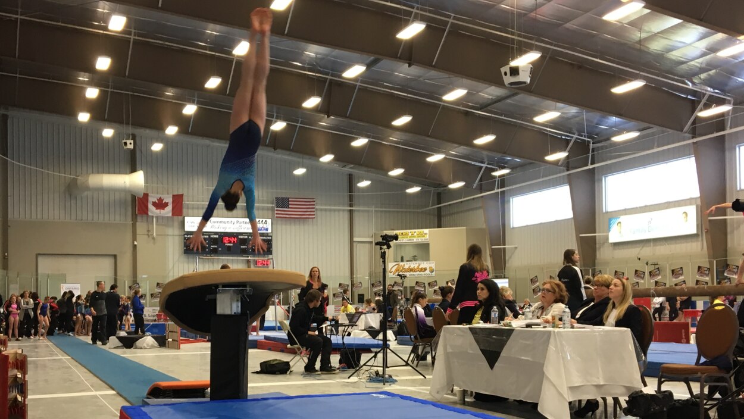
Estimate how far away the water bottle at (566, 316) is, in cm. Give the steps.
Endpoints: (565, 305), (566, 328)
Real size ≈ 17.1 cm
Size in pixels = √((566 - 565)² + (328 - 305)²) = 23 px
Focal length ≈ 680 px
Distance from the camera = focal length × real size / size in pixels = 680 × 17.1 / 23 = 505.6 cm
